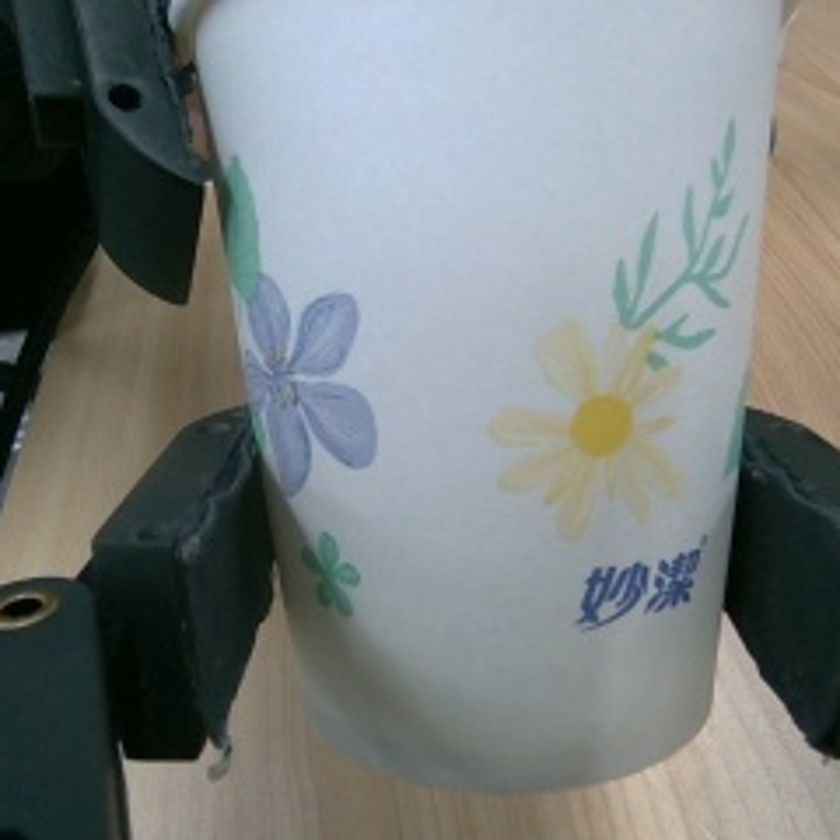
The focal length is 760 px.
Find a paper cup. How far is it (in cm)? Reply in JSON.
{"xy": [491, 159], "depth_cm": 6.1}
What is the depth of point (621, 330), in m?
0.067
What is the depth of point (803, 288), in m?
0.286
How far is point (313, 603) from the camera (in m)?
0.084
